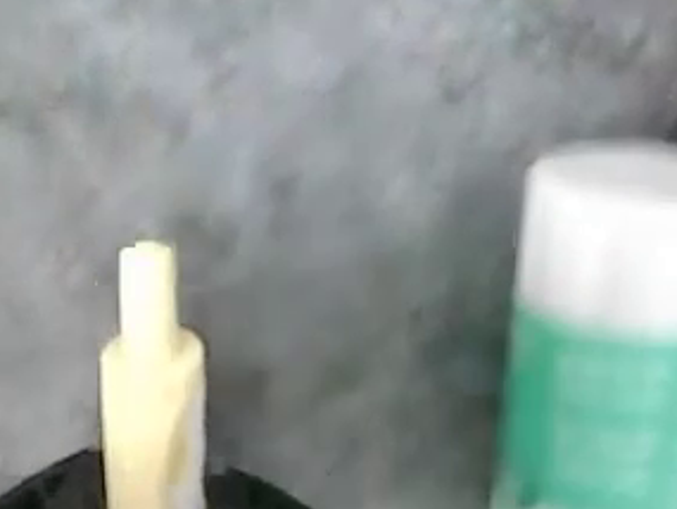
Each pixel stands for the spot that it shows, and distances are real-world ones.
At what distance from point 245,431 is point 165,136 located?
0.117ft

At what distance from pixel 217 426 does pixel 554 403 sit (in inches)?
1.52

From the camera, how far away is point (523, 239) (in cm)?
10.7

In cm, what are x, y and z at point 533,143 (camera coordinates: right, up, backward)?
(2.0, 1.1, -11.3)

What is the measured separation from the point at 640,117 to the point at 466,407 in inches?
1.44

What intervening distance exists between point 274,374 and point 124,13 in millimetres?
42

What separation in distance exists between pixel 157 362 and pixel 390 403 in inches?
1.11

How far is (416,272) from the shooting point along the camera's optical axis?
117 mm

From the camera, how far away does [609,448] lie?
4.11 inches

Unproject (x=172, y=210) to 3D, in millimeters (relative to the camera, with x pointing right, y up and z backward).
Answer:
(-18, 5, -112)

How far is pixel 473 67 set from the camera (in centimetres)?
10.9

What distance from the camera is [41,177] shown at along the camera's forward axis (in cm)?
11.0

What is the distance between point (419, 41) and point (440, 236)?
0.068 ft

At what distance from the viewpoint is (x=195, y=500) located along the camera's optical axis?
0.116 meters

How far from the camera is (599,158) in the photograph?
10.8 centimetres

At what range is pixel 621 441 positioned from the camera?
0.104 meters

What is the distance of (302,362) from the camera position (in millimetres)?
120

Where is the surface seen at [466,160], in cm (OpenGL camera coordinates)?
(1.3, 1.0, -11.3)

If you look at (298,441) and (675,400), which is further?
(298,441)
